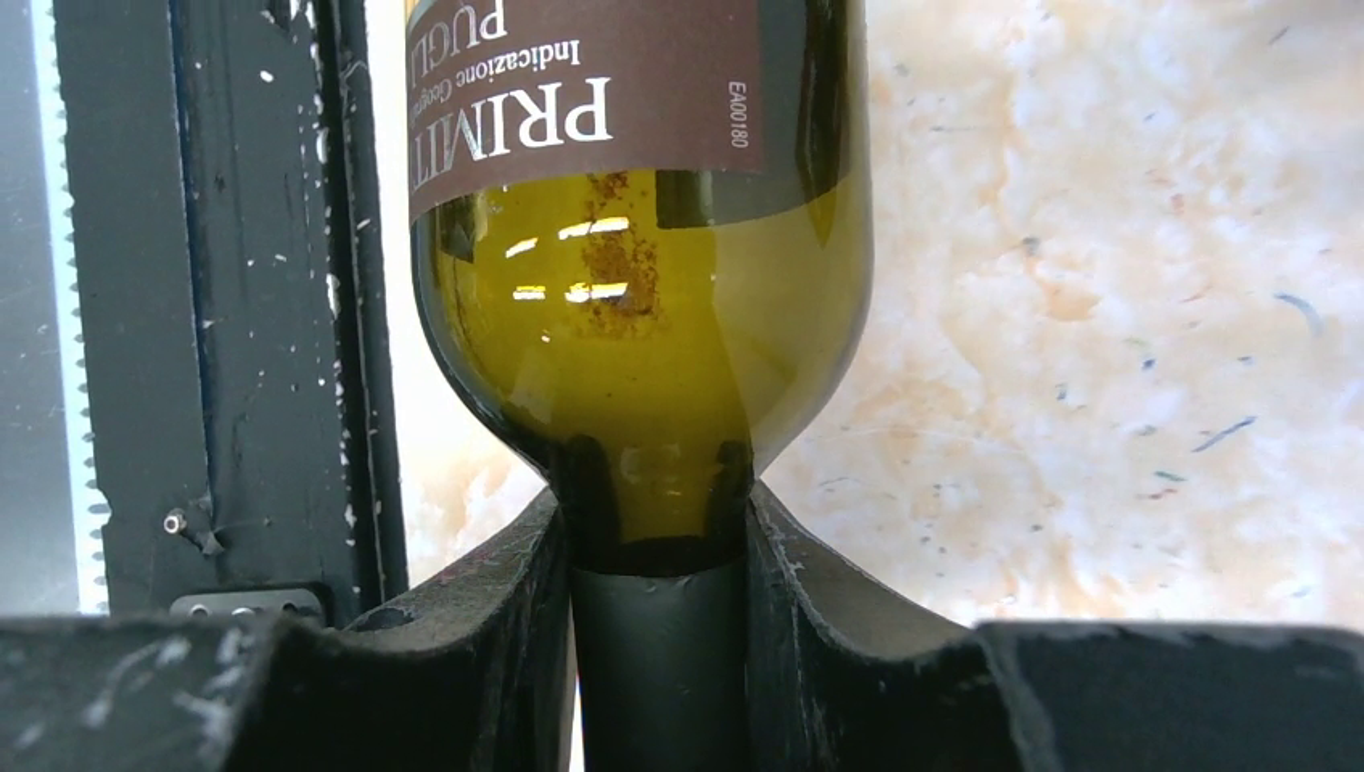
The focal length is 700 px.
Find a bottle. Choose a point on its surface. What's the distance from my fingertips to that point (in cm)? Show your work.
Where the fingertips would meet: pixel (663, 487), depth ≈ 14.9 cm
Bottle: pixel (640, 192), depth ≈ 8.2 cm
Forward = object depth - fingertip depth = 8.2 - 14.9 = -6.7 cm
Right of the fingertips ≈ -0.1 cm
Down from the fingertips ≈ -4.4 cm
Distance = sqrt(forward^2 + right^2 + down^2) = sqrt((-6.7)^2 + (-0.1)^2 + (-4.4)^2) = 8.0 cm
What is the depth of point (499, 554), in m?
0.096
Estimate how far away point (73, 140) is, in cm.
29.8
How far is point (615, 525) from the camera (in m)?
0.102
